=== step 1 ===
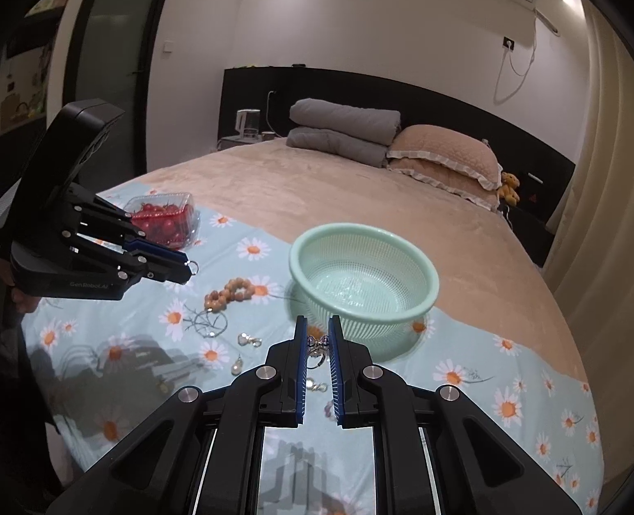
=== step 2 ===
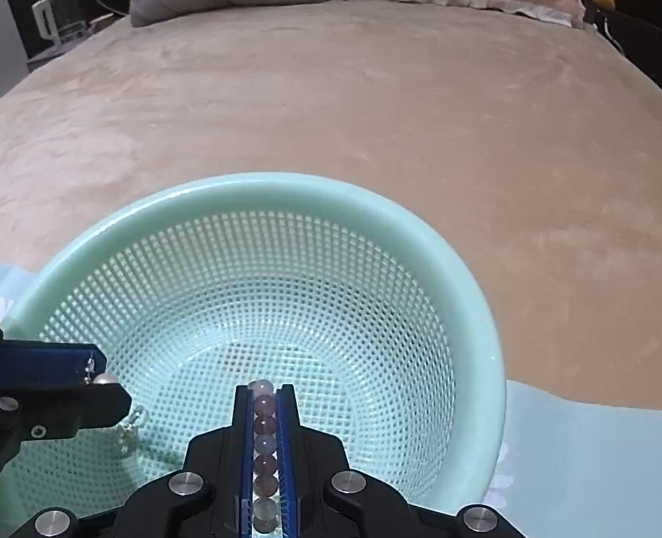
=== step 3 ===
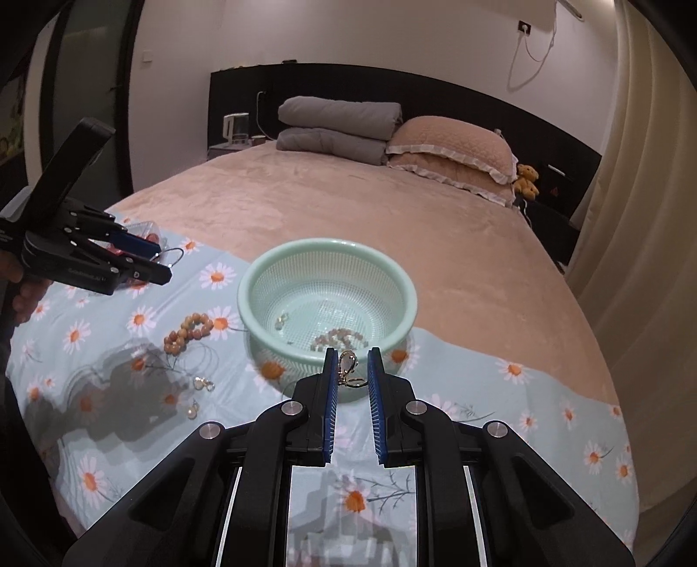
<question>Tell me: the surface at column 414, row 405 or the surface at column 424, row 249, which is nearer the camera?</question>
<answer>The surface at column 414, row 405.</answer>
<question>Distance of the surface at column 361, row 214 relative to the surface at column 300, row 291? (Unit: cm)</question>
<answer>35.3cm.</answer>
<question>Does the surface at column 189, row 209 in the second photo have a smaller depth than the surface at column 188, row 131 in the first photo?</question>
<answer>Yes.</answer>
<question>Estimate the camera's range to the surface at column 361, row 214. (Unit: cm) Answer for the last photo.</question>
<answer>67.5cm.</answer>
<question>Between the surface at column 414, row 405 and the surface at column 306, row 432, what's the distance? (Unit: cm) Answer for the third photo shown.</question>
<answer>3.5cm.</answer>
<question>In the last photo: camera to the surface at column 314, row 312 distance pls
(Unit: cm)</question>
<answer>37.9cm.</answer>
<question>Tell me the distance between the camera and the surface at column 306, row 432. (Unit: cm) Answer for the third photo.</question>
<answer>7.0cm.</answer>
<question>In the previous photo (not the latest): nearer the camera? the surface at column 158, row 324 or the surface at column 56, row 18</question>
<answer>The surface at column 158, row 324.</answer>
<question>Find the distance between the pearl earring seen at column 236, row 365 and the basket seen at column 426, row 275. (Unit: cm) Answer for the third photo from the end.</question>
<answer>28.1cm.</answer>
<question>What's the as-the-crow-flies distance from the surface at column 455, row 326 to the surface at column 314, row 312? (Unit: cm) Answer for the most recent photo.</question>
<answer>21.8cm.</answer>
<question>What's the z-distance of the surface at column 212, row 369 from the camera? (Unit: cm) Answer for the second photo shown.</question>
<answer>22.2cm.</answer>
